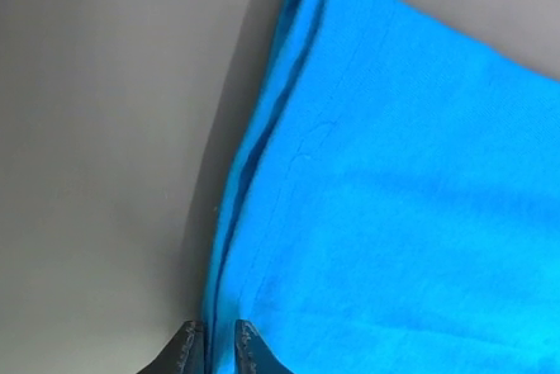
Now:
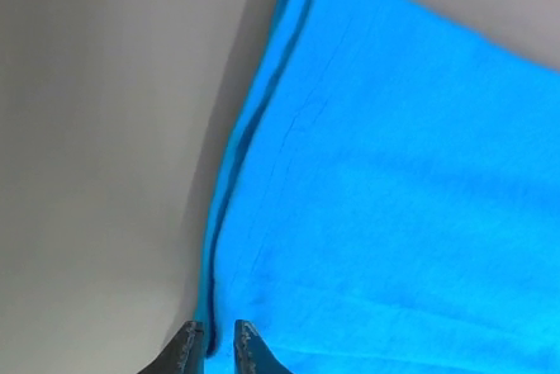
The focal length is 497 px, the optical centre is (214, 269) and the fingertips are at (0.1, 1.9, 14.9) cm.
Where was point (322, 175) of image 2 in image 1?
[329, 197]
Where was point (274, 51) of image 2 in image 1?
[281, 68]
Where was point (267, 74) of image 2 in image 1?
[275, 93]
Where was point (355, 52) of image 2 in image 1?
[363, 66]
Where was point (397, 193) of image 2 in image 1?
[404, 212]
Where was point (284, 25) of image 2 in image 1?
[292, 42]
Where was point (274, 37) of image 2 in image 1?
[280, 54]
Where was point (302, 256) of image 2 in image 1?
[306, 282]
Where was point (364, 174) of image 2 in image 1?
[371, 194]
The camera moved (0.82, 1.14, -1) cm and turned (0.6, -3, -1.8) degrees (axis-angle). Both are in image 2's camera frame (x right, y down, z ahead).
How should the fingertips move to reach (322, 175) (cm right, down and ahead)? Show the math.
Match in image 1: (329, 197)
Lens distortion: small
Without the rotation = (329, 197) rotated by (-0.6, 3, 1.8) degrees = (359, 205)
Shift in x = 359 - 322 = 37 px
Pixels from centre = 359 - 214 = 145 px
Depth = (focal length * move right - pixels from centre * move ahead) / shift = (497 * 0.82 - 145 * (-1)) / 37 = (407.54 - (-145)) / 37 = 552.54 / 37 = 14.9 cm
Right of the camera = (x - centre x) * depth / focal length = (322 - 214) * 14.9 / 497 = 3.2 cm
Down from the camera = (y - centre y) * depth / focal length = (175 - 269) * 14.9 / 497 = -2.8 cm
Offset = (right, down, depth) - fingertips = (3.2, -2.8, 14.9) - (0.1, 1.9, 14.9) = (3.1, -4.7, 0.0) cm
Would closing now pinch that exact spot? no
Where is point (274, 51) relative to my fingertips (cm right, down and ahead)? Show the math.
Match in image 1: (281, 68)
Lens distortion: small
Without the rotation = (281, 68) rotated by (-0.6, 3, 1.8) degrees = (314, 75)
Shift in x = 314 - 274 = 40 px
Pixels from centre = 314 - 214 = 100 px
Depth = (focal length * move right - pixels from centre * move ahead) / shift = (497 * 0.82 - 100 * (-1)) / 40 = (407.54 - (-100)) / 40 = 507.54 / 40 = 12.7 cm
Right of the camera = (x - centre x) * depth / focal length = (274 - 214) * 12.7 / 497 = 1.5 cm
Down from the camera = (y - centre y) * depth / focal length = (51 - 269) * 12.7 / 497 = -5.6 cm
Offset = (right, down, depth) - fingertips = (1.5, -5.6, 12.7) - (0.1, 1.9, 14.9) = (1.4, -7.5, -2.2) cm
Would closing now pinch that exact spot? no
